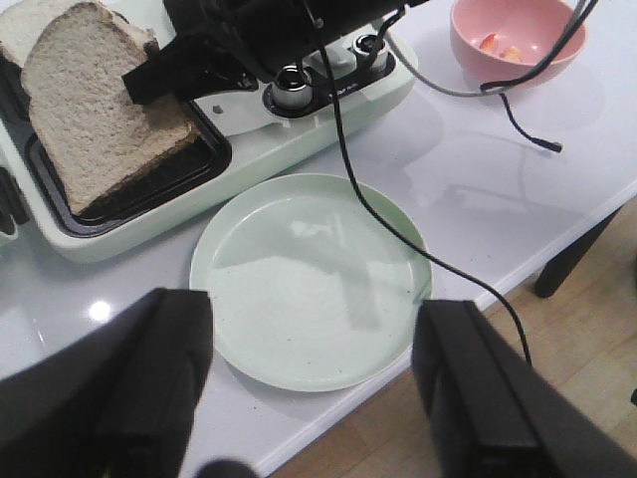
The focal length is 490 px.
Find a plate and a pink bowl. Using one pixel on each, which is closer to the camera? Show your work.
Plate: pixel (317, 293), depth ≈ 37.9 cm
Pink bowl: pixel (530, 25), depth ≈ 53.5 cm
Compare the depths: 37.9 < 53.5
Closer to the camera: plate
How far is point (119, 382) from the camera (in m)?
0.082
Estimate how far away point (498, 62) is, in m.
0.461
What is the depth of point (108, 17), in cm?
34.6
